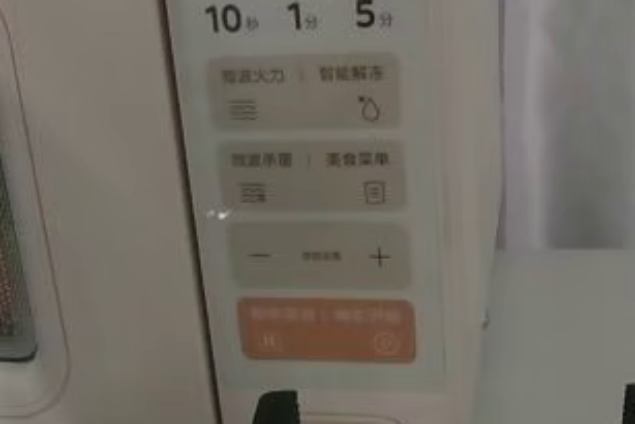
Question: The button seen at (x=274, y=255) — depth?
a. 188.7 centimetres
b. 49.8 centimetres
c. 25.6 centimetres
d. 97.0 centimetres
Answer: c. 25.6 centimetres

